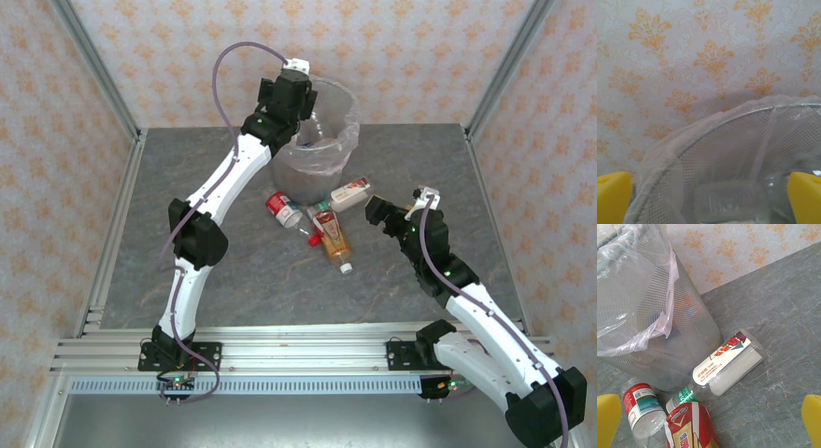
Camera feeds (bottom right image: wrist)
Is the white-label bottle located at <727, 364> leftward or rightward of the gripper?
right
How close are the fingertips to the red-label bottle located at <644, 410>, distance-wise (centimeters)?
29.3
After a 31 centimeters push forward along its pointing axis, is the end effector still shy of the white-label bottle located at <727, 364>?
no
